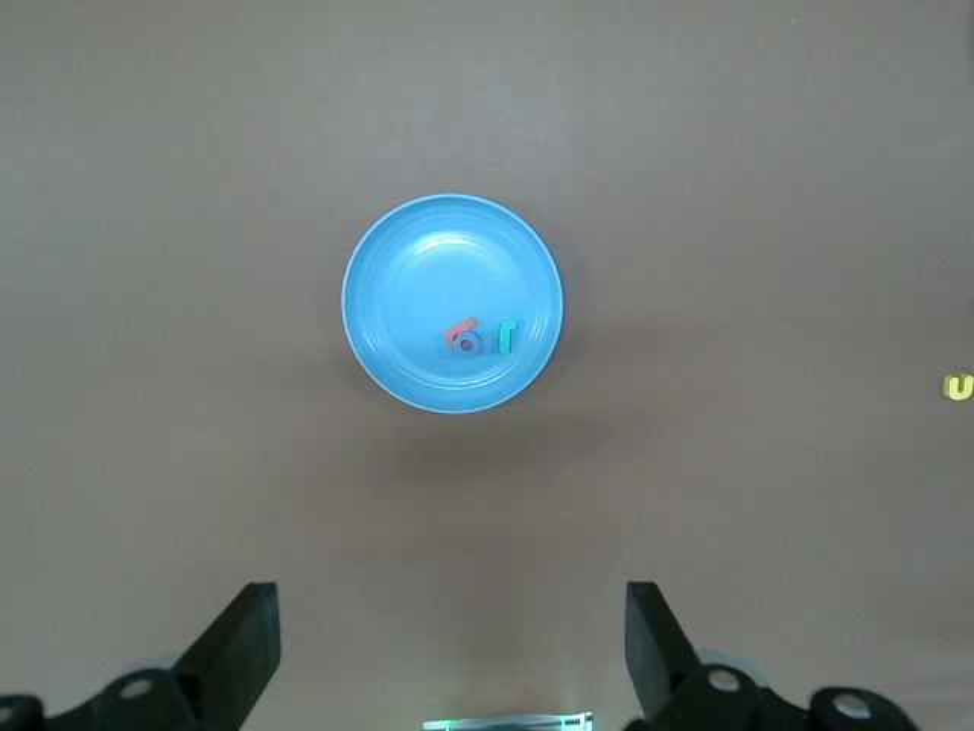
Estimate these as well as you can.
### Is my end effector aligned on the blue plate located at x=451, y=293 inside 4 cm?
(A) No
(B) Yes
A

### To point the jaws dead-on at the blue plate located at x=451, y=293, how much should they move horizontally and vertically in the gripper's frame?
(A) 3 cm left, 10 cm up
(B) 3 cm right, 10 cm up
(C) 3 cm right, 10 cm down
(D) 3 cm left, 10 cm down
A

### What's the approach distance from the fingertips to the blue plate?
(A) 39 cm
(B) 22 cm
A

